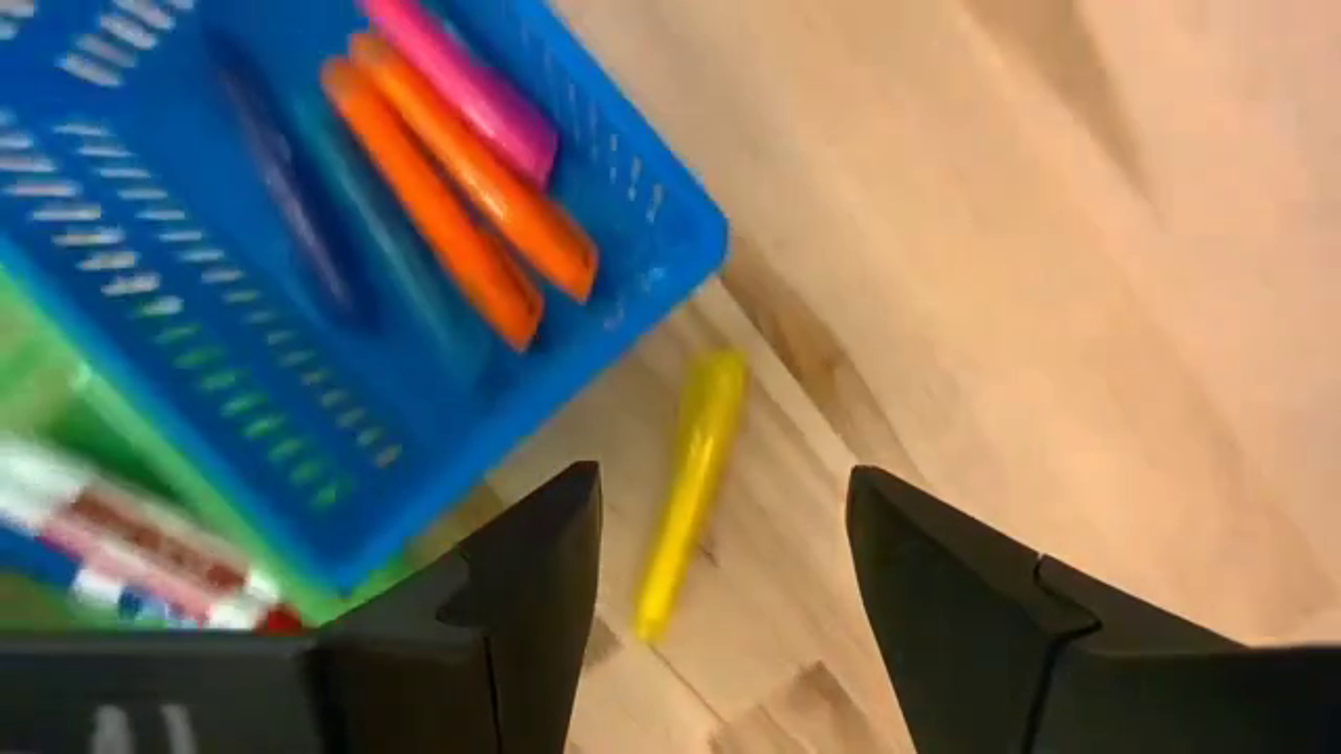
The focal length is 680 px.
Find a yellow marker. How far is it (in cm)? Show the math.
Pixel: (690, 493)
Edge pixels: (659, 641), (724, 349)
Size in pixels = sqrt((724 - 659)^2 + (641 - 349)^2) = 299 px
Real size ≈ 8.7 cm
Depth = focal length * real size / size in pixels = 680 * 8.7 / 299 = 19.8 cm
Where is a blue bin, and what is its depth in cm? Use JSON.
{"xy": [317, 398], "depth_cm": 17.4}
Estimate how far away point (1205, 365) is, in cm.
18.8
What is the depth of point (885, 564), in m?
0.091
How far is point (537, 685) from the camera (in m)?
0.071
